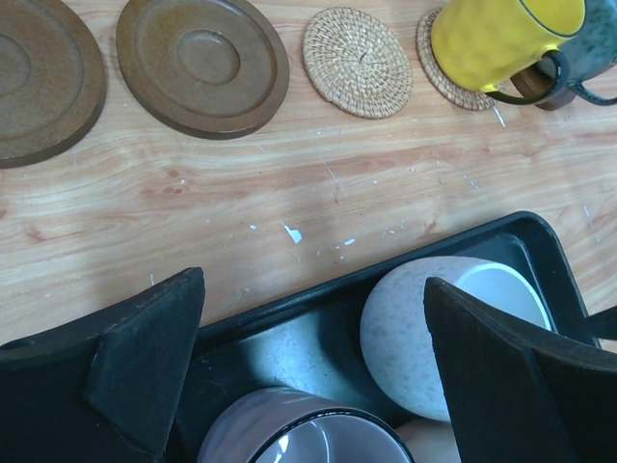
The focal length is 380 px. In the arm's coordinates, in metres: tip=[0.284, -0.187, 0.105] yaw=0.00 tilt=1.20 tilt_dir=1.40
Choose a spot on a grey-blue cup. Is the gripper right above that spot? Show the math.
Grey-blue cup: pixel (590, 52)
Going straight down, the gripper lands at: (254, 303)
Error right in the image ~ 0.278 m
Error up in the image ~ 0.235 m
Image right, in the arm's axes = (cos(yaw), sin(yaw)) = (cos(0.00), sin(0.00)) = (1.000, 0.000)
Image up, in the arm's axes = (-sin(yaw), cos(yaw)) = (0.000, 1.000)
Move = error right * image right + error up * image up = 0.278 * (1.000, 0.000) + 0.235 * (0.000, 1.000) = (0.278, 0.235) m
Target = tip + move = (0.284, -0.187) + (0.278, 0.235) = (0.562, 0.048) m
Distance to move = sqrt(0.278**2 + 0.235**2) = 0.364 m
Lined up (within 0.02 m)? 0.364 >= 0.02, so no
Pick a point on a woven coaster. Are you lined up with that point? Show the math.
Woven coaster: pixel (357, 63)
Going straight down, the gripper lands at: (254, 303)
Error right in the image ~ 0.066 m
Error up in the image ~ 0.191 m
Image right, in the arm's axes = (cos(yaw), sin(yaw)) = (cos(0.00), sin(0.00)) = (1.000, 0.000)
Image up, in the arm's axes = (-sin(yaw), cos(yaw)) = (0.000, 1.000)
Move = error right * image right + error up * image up = 0.066 * (1.000, 0.000) + 0.191 * (0.000, 1.000) = (0.066, 0.191) m
Target = tip + move = (0.284, -0.187) + (0.066, 0.191) = (0.350, 0.004) m
Distance to move = sqrt(0.066**2 + 0.191**2) = 0.202 m
Lined up (within 0.02 m)? 0.202 >= 0.02, so no
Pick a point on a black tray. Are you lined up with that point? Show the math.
Black tray: pixel (299, 341)
Going straight down, the gripper lands at: (254, 303)
Error right in the image ~ 0.029 m
Error up in the image ~ -0.022 m
Image right, in the arm's axes = (cos(yaw), sin(yaw)) = (cos(0.00), sin(0.00)) = (1.000, 0.000)
Image up, in the arm's axes = (-sin(yaw), cos(yaw)) = (0.000, 1.000)
Move = error right * image right + error up * image up = 0.029 * (1.000, 0.000) + (-0.022) * (0.000, 1.000) = (0.029, -0.022) m
Target = tip + move = (0.284, -0.187) + (0.029, -0.022) = (0.313, -0.209) m
Distance to move = sqrt(0.029**2 + (-0.022)**2) = 0.036 m
Lined up (within 0.02 m)? 0.036 >= 0.02, so no
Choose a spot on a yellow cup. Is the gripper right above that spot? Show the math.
Yellow cup: pixel (485, 40)
Going straight down, the gripper lands at: (254, 303)
Error right in the image ~ 0.152 m
Error up in the image ~ 0.203 m
Image right, in the arm's axes = (cos(yaw), sin(yaw)) = (cos(0.00), sin(0.00)) = (1.000, 0.000)
Image up, in the arm's axes = (-sin(yaw), cos(yaw)) = (0.000, 1.000)
Move = error right * image right + error up * image up = 0.152 * (1.000, 0.000) + 0.203 * (0.000, 1.000) = (0.152, 0.203) m
Target = tip + move = (0.284, -0.187) + (0.152, 0.203) = (0.436, 0.016) m
Distance to move = sqrt(0.152**2 + 0.203**2) = 0.254 m
Lined up (within 0.02 m)? 0.254 >= 0.02, so no
